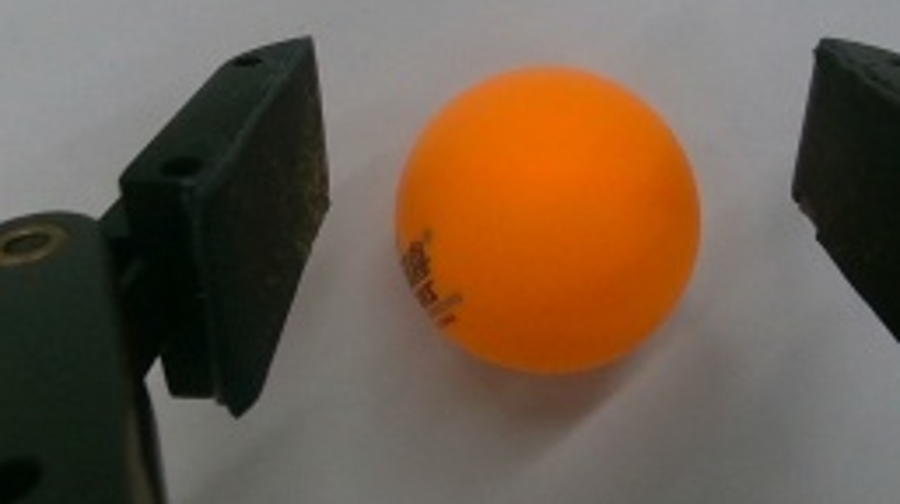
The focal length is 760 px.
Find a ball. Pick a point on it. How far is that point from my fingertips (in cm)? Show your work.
Where the fingertips would meet: pixel (547, 125), depth: about 10.8 cm
Ball: pixel (551, 218), depth: about 8.4 cm
Ahead = object depth - fingertip depth = 8.4 - 10.8 = -2.4 cm
Right of the fingertips: about -0.1 cm
Down from the fingertips: about 1.1 cm
Straight-line distance = sqrt(ahead^2 + right^2 + down^2) = sqrt((-2.4)^2 + (-0.1)^2 + 1.1^2) = 2.6 cm
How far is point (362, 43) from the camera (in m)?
0.128
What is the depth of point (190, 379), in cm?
7.4
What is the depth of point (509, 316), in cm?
8.7
